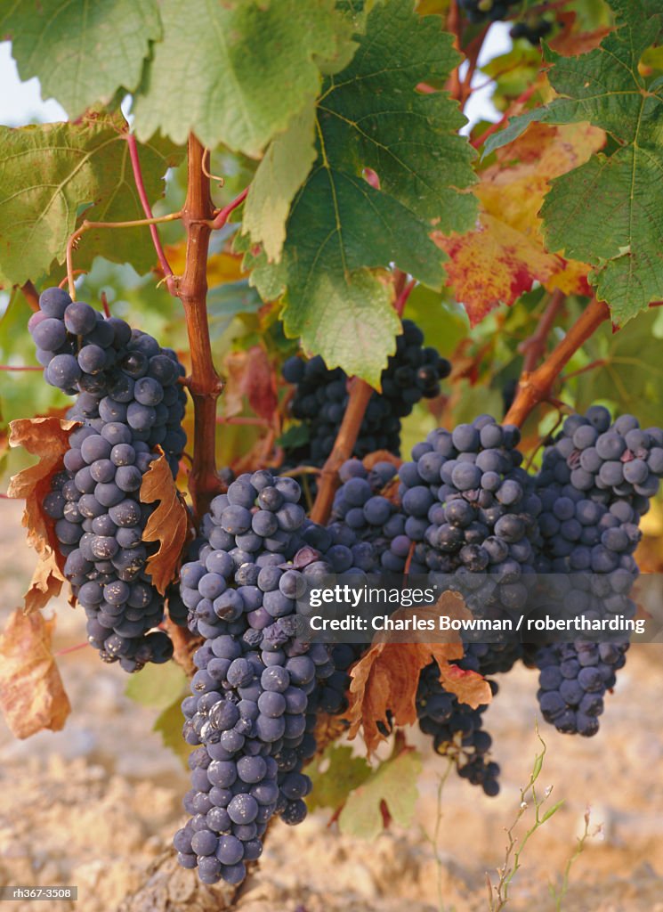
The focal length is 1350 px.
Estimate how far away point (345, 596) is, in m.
0.620
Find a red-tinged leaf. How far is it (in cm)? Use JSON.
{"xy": [518, 223], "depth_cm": 71.0}
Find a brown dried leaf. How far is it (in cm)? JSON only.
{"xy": [402, 676], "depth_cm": 65.3}
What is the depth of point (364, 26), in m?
0.581
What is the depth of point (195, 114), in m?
0.507
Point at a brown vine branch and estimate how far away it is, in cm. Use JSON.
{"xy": [199, 331], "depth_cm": 60.8}
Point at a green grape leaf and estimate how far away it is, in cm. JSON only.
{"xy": [278, 183], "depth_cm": 53.9}
